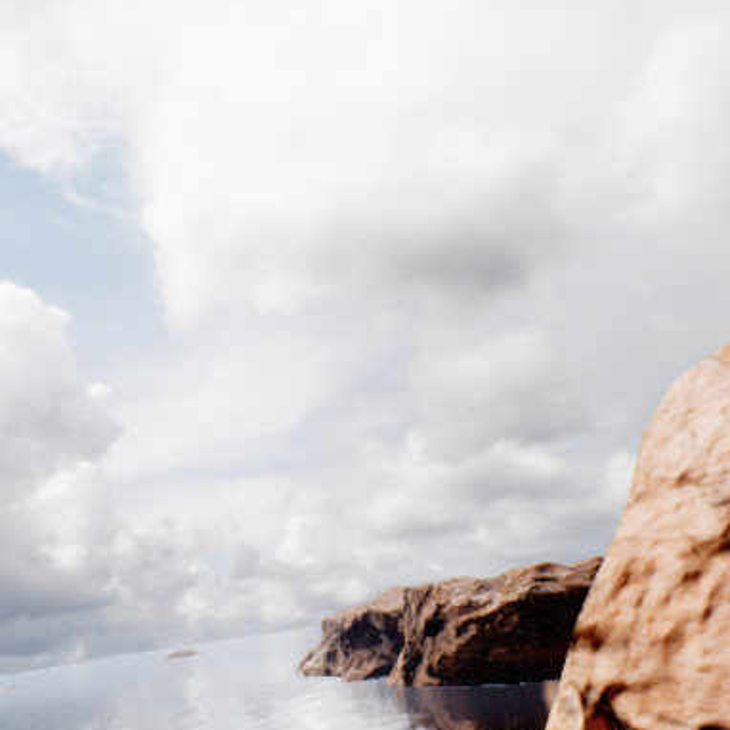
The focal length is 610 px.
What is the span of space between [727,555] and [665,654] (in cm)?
664

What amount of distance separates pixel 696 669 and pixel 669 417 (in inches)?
661

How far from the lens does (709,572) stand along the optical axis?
36.3 meters

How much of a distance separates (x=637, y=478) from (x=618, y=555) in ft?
19.6

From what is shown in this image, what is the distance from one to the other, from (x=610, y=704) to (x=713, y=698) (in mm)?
5406

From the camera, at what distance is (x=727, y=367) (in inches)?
1703

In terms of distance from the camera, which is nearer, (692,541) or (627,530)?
(692,541)

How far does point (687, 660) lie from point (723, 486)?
1049 centimetres

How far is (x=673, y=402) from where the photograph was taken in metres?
45.1

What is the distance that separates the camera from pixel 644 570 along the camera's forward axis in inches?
1528

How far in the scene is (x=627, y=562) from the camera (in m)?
39.8

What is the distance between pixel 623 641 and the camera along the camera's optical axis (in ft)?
123

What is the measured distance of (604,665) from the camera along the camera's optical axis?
3743 cm

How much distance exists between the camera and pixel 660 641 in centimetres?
3606

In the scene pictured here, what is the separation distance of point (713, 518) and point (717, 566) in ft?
9.88

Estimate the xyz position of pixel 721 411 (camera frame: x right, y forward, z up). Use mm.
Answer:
(22199, 41044, -3350)

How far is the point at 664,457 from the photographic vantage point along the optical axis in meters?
42.9

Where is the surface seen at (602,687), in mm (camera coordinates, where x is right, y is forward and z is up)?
(14089, 36604, -19599)

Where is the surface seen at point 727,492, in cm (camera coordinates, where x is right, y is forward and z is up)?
(2118, 3805, -788)

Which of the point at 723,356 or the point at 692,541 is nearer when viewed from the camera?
the point at 692,541
